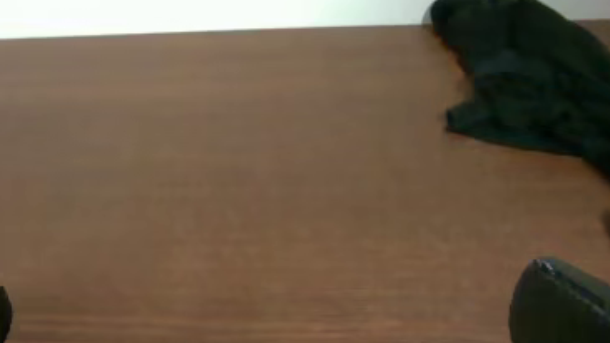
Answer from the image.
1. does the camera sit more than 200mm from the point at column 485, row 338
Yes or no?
Yes.
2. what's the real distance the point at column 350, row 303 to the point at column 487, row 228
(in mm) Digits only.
113
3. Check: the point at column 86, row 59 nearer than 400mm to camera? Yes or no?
No.
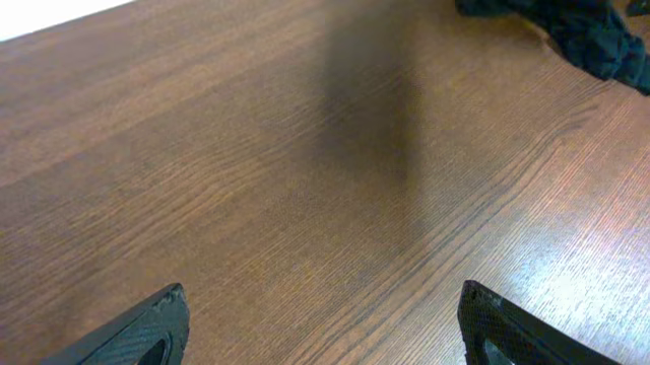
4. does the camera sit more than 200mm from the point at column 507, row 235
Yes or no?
Yes.
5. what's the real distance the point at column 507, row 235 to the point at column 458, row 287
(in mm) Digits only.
75
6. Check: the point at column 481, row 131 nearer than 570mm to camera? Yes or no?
Yes.
